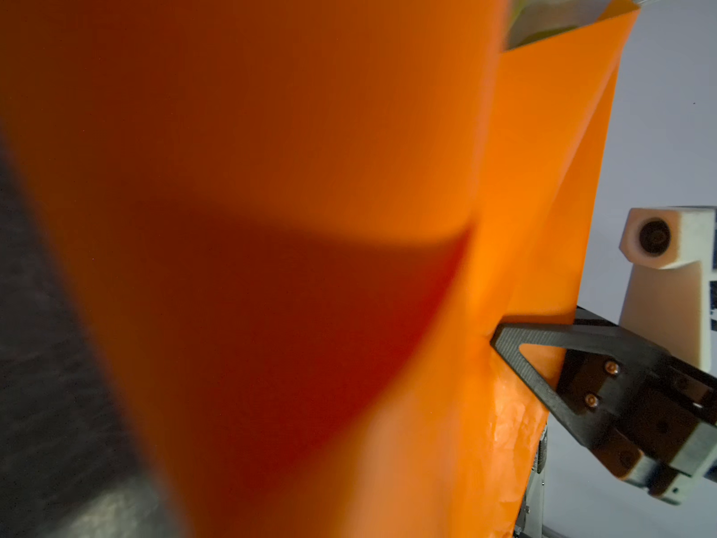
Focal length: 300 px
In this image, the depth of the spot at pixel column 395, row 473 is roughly 0.13 m.
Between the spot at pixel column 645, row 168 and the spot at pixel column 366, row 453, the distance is 0.66 m.
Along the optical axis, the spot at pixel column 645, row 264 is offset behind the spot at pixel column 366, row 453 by 0.10 m.
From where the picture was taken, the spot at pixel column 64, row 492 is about 0.08 m away.
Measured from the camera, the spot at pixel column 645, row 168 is 0.50 m away.
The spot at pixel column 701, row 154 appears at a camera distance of 0.46 m.
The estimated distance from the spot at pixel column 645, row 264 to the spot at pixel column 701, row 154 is 0.48 m.
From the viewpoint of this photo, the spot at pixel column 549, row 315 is 0.18 m away.
